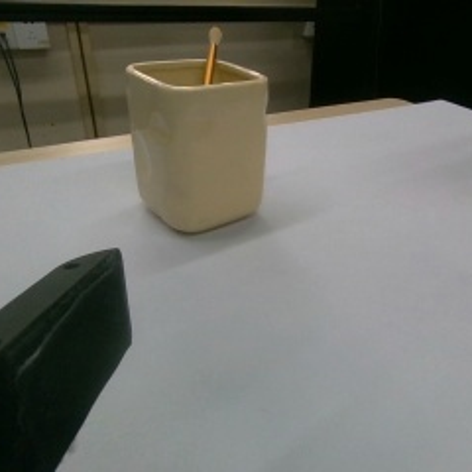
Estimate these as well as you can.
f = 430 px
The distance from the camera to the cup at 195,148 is 28.2cm.
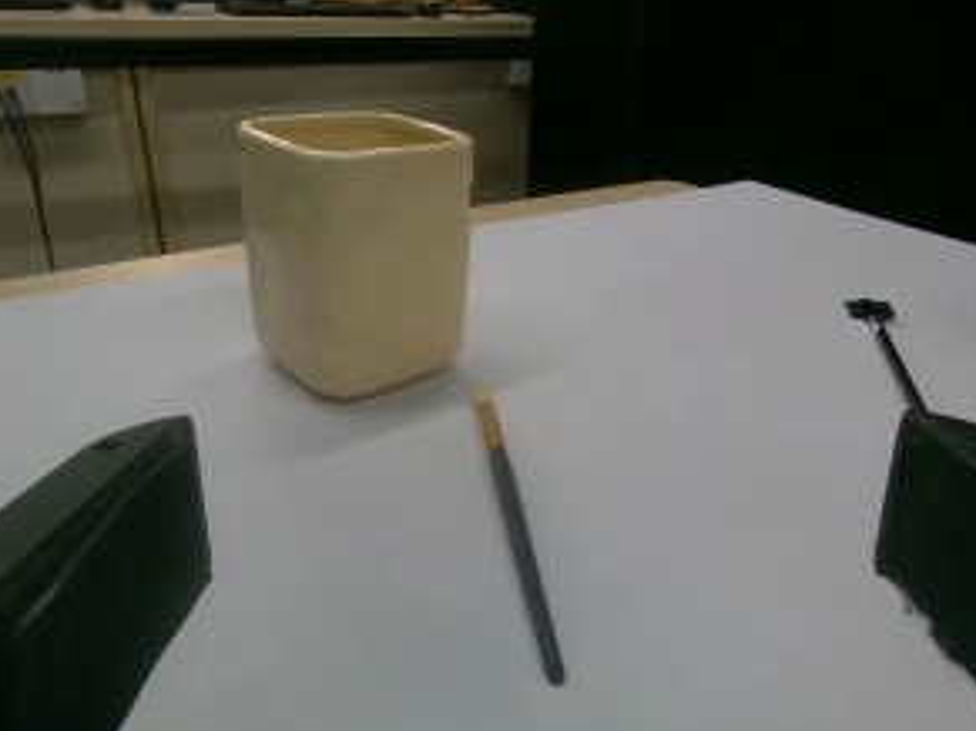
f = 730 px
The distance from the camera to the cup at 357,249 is 28.8cm.
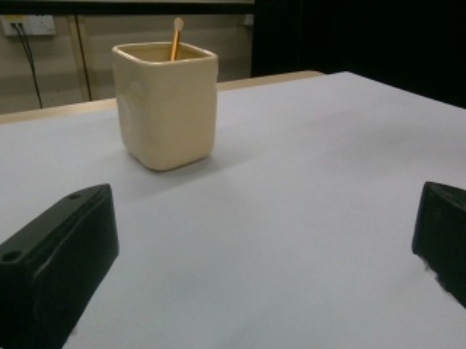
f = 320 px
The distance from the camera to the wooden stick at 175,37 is 33.5cm.
